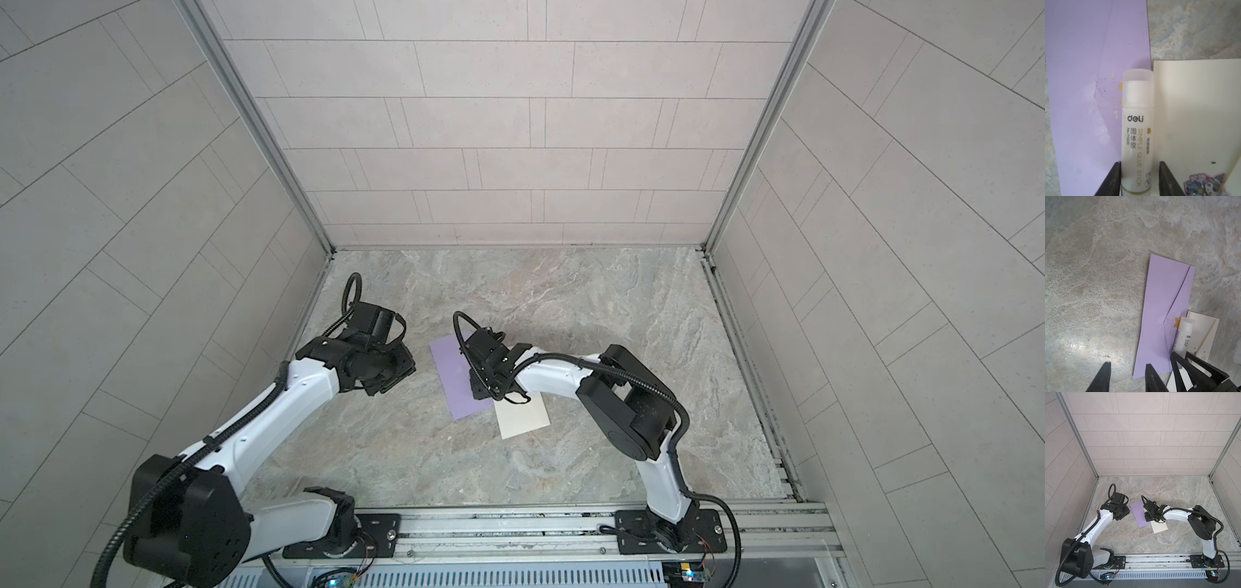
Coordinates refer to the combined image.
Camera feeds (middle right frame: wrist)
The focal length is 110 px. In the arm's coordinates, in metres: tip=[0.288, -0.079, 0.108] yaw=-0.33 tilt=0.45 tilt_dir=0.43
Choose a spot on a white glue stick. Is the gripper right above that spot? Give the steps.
White glue stick: pixel (1183, 333)
Where the gripper would land: (1106, 325)
Offset right in the image ~ 0.153 m
Offset up in the image ~ -0.030 m
Image right, in the arm's axes = (cos(yaw), sin(yaw)) = (cos(-0.33), sin(-0.33)) = (0.946, -0.324)
Image up, in the arm's axes = (-sin(yaw), cos(yaw)) = (0.324, 0.946)
Move = offset right * image right + offset up * image up = 0.153 * (0.946, -0.324) + (-0.030) * (0.324, 0.946) = (0.135, -0.078) m
Target = tip + move = (0.288, -0.079) + (0.135, -0.078) = (0.423, -0.157) m
Length of the move = sqrt(0.135**2 + (-0.078)**2) = 0.156 m
Lined up (within 0.02 m)? 0.156 >= 0.02, so no
